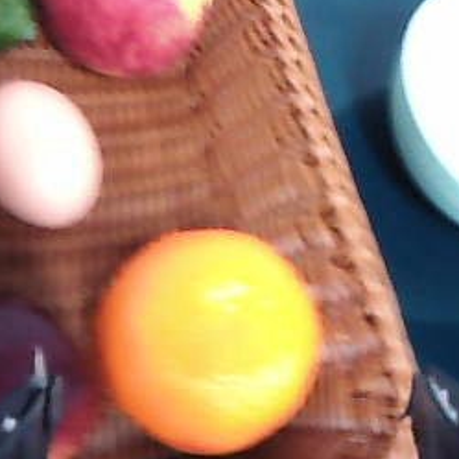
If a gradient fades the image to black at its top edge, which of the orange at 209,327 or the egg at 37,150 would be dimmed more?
the egg
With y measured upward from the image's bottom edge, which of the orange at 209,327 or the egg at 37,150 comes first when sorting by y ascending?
the orange
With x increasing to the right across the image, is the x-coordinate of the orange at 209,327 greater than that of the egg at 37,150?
yes
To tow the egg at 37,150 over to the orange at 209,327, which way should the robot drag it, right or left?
right
